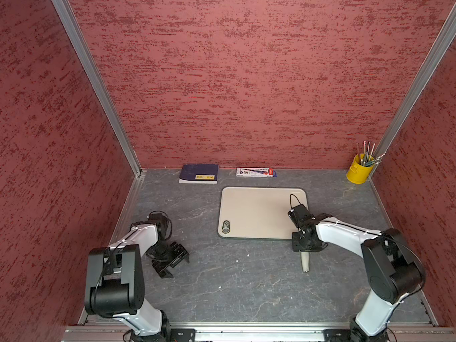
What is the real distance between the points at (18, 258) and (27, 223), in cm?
8.7
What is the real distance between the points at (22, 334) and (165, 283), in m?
0.384
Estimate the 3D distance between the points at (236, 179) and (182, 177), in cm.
26.5
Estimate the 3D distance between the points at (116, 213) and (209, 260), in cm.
50.2
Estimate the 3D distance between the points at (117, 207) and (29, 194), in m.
0.459
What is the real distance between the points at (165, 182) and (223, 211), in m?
0.342
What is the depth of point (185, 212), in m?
1.069
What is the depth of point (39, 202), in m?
0.669
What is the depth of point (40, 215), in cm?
67.2
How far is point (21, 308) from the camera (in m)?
0.618
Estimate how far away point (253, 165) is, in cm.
126.6
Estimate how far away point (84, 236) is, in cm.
86.6
